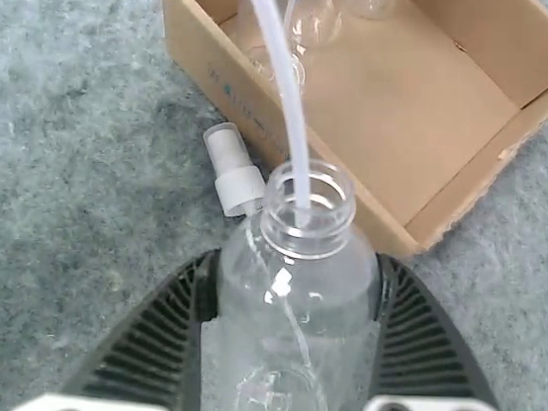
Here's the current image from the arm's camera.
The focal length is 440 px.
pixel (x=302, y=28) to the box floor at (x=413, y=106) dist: 0.081 metres
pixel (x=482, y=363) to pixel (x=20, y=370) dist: 0.214 metres
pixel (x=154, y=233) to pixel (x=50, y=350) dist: 0.064 metres
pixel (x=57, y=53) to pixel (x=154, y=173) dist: 0.083 metres
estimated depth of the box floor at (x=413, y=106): 0.261 metres
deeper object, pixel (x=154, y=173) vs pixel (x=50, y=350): pixel (x=154, y=173)
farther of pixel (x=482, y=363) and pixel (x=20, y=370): pixel (x=482, y=363)
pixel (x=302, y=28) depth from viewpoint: 0.262 metres
